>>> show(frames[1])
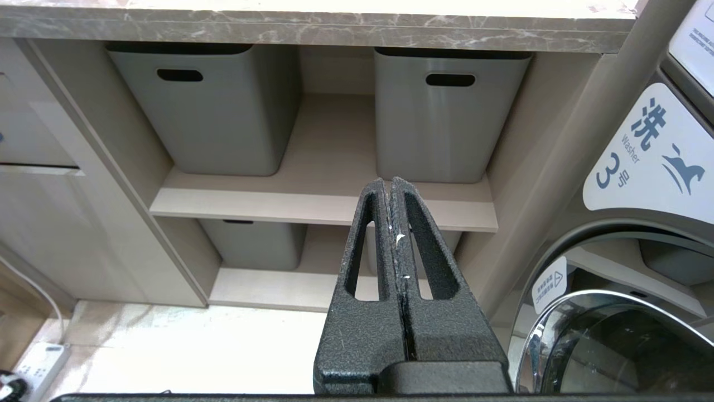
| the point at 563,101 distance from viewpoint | 46.8 centimeters |
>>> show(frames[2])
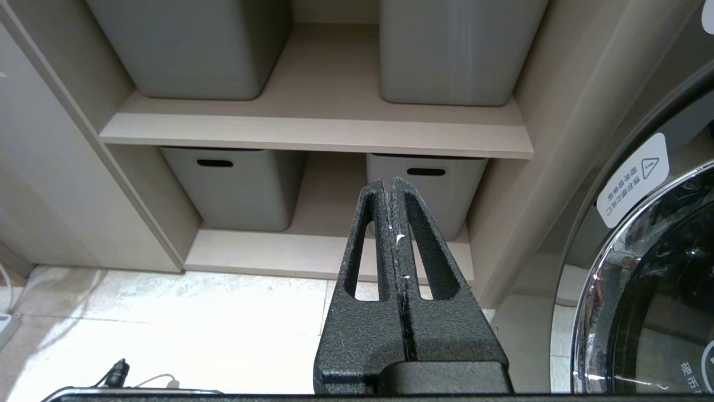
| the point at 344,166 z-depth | 112.0 centimeters |
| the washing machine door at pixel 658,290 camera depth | 34.6 centimeters |
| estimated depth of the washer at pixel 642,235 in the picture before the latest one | 33.5 centimeters |
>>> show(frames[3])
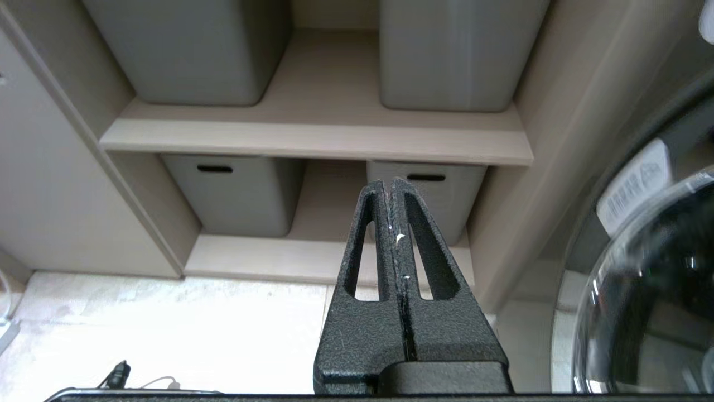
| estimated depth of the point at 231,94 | 62.9 centimeters |
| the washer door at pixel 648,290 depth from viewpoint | 35.0 centimeters |
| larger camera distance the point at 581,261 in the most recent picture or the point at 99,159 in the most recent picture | the point at 99,159 in the most recent picture |
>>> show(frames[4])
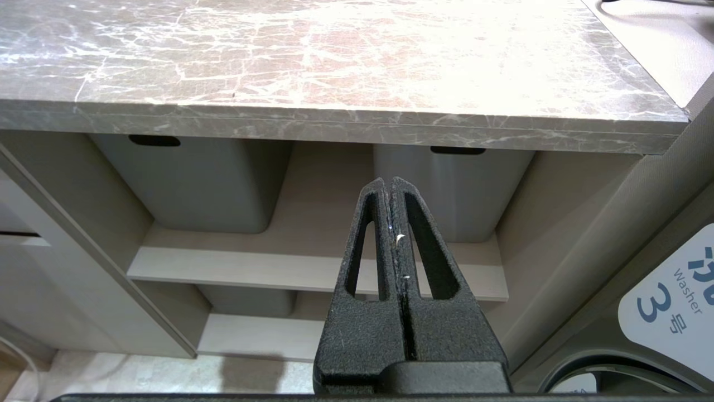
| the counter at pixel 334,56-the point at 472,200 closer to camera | the counter at pixel 334,56 |
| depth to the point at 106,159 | 60.5 centimeters |
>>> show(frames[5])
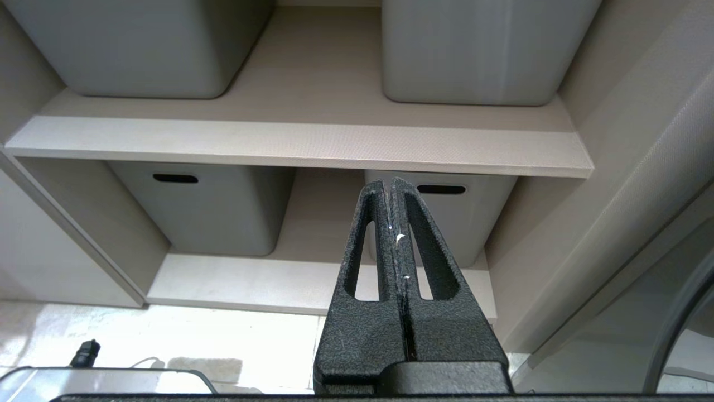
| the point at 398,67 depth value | 44.4 centimeters |
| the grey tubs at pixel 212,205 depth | 65.9 centimeters |
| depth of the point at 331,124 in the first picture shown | 92.4 centimeters |
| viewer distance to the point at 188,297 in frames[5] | 74.3 centimeters |
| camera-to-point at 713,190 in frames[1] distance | 26.2 centimeters |
